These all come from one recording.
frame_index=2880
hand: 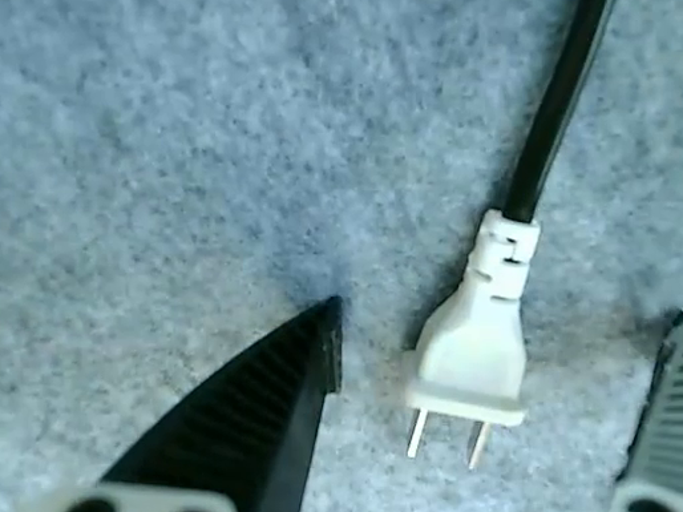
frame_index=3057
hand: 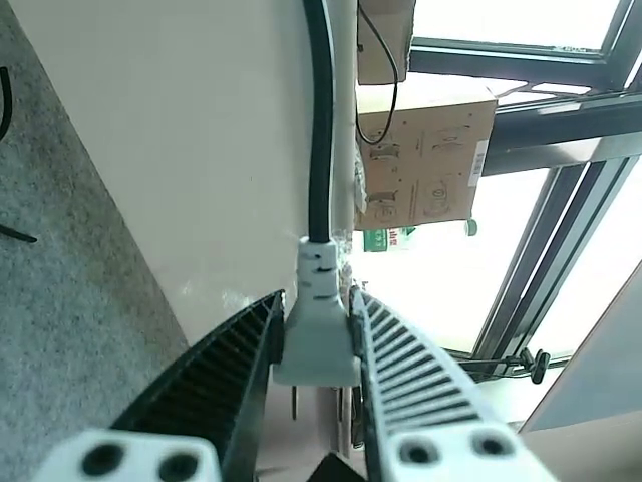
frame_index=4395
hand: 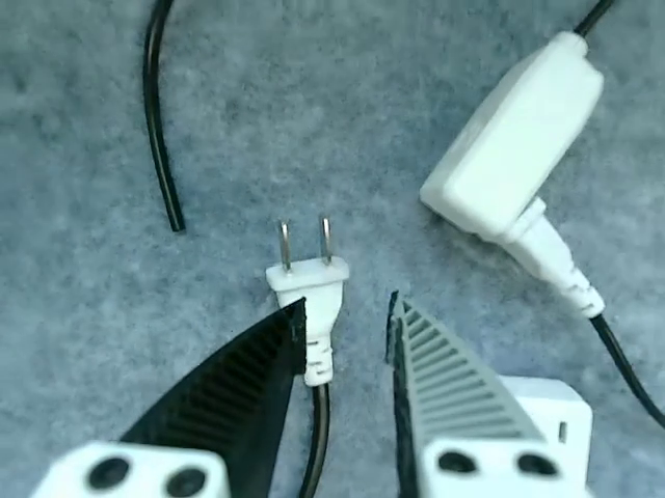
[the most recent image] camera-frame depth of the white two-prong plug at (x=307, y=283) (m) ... 0.137
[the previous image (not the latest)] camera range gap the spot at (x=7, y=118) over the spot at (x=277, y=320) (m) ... 0.205
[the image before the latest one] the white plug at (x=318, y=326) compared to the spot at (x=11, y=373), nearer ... white plug at (x=318, y=326)
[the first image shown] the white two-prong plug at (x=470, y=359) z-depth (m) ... 0.121
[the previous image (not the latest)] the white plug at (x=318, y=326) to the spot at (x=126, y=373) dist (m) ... 0.415
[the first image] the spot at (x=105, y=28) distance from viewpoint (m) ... 0.105
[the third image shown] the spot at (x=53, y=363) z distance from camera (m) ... 0.150
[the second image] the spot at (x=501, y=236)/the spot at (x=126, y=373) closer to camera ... spot at (x=126, y=373)
